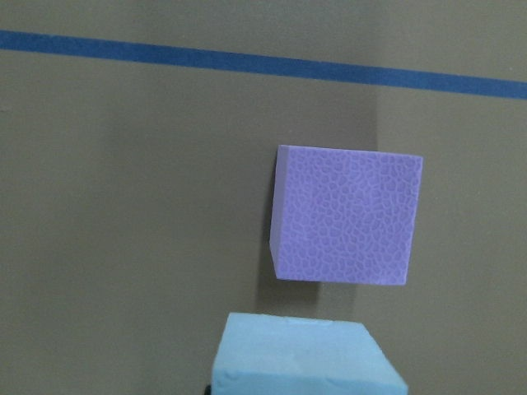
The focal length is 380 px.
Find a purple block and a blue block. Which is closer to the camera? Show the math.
Purple block: at (346, 214), depth ≈ 17.0 cm
Blue block: at (305, 358), depth ≈ 12.6 cm
Compare the depths: 12.6 < 17.0
Closer to the camera: blue block
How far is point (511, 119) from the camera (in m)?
0.228
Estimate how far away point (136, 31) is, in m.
0.210
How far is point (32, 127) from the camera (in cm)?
21.5
